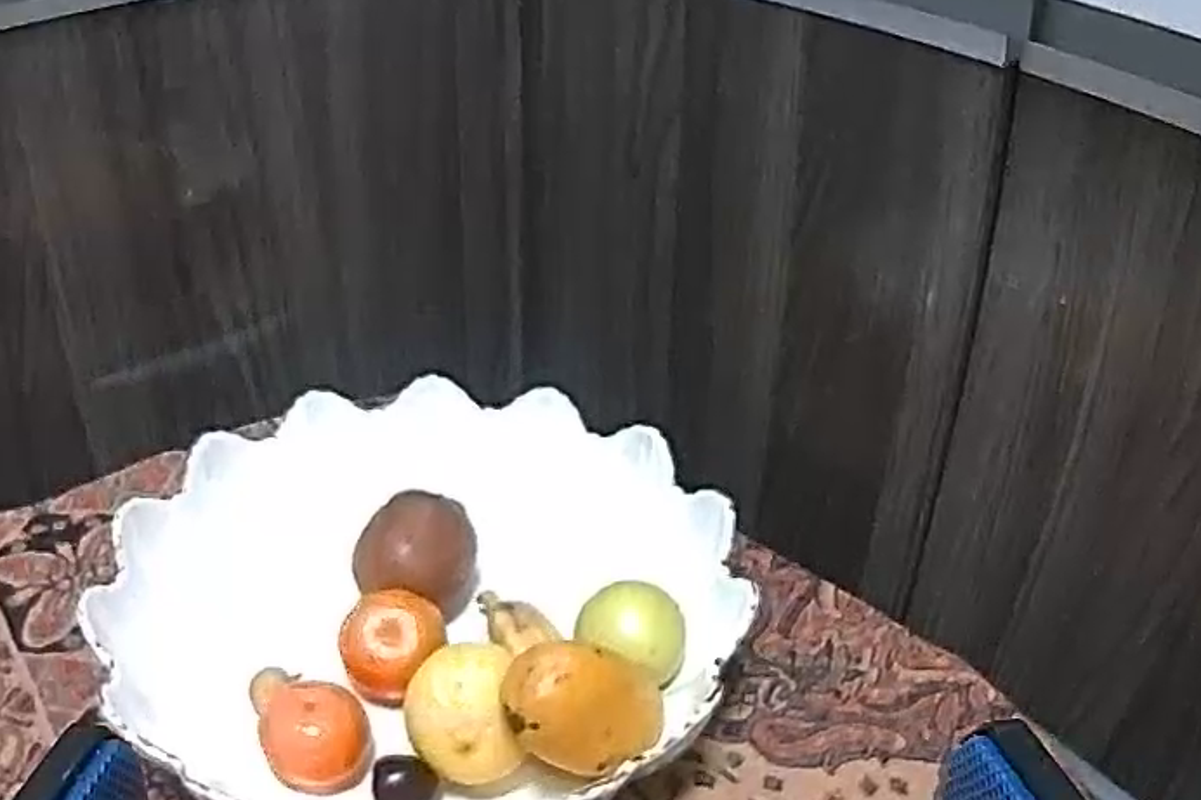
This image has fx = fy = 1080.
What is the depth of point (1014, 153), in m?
0.414
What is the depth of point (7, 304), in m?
0.589
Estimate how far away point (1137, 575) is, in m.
0.420
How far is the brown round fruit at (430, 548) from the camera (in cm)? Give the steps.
Real size ≈ 5.4 cm
Edge pixels: (359, 536), (475, 557)
Size in pixels = √((475 - 359)² + (557 - 536)²) = 118 px
Depth = focal length · real size / size in pixels = 1080 · 5.4 / 118 = 49.4 cm
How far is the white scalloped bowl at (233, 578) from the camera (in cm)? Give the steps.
Real size ≈ 26.9 cm
Edge pixels: (107, 671), (728, 566)
Size in pixels = √((728 - 107)² + (671 - 566)²) = 630 px
Depth = focal length · real size / size in pixels = 1080 · 26.9 / 630 = 46.1 cm
